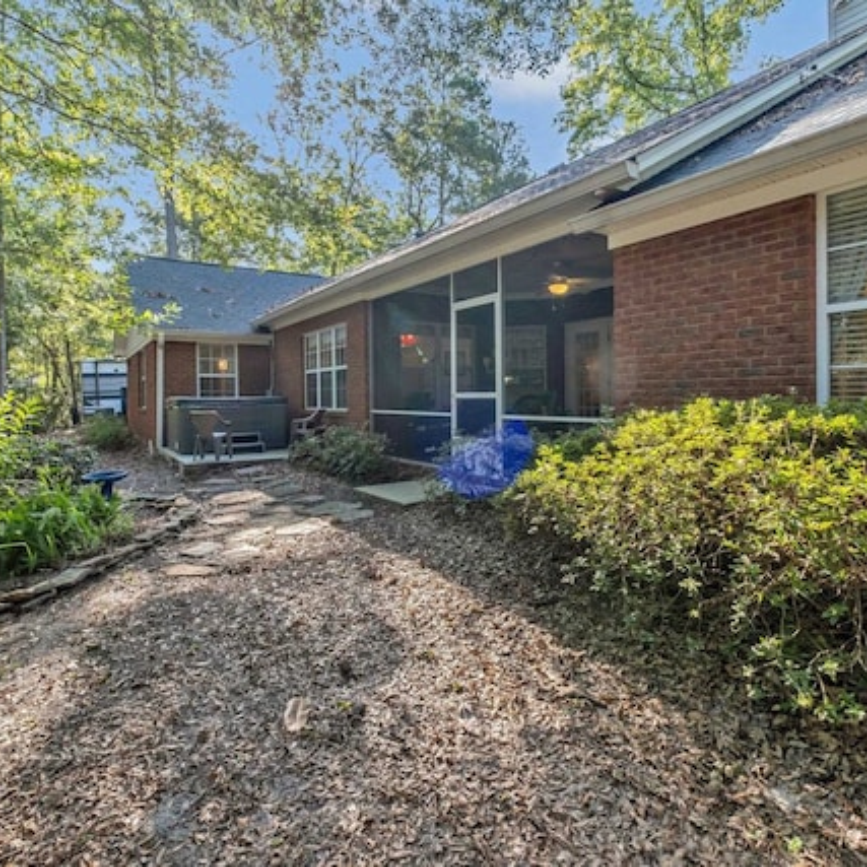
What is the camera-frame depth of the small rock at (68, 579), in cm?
462.9
